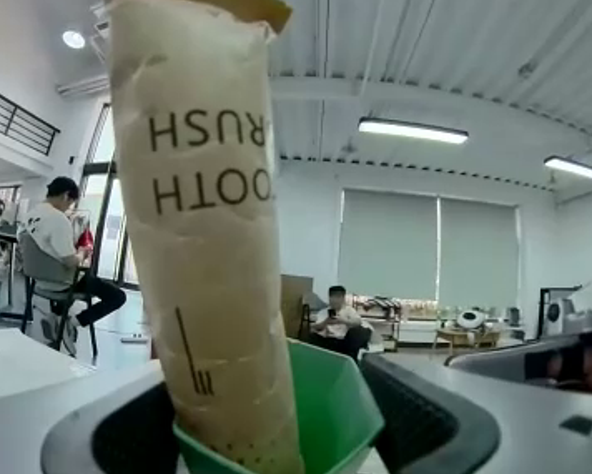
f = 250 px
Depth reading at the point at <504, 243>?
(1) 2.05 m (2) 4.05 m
2
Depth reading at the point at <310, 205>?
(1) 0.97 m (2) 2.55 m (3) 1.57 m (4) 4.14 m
4
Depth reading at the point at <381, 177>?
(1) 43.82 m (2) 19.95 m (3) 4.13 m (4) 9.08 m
3
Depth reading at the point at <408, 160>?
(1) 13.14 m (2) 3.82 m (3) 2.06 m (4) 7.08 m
2
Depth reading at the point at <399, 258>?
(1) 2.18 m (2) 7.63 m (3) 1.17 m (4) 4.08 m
4
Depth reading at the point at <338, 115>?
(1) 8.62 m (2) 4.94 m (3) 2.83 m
3
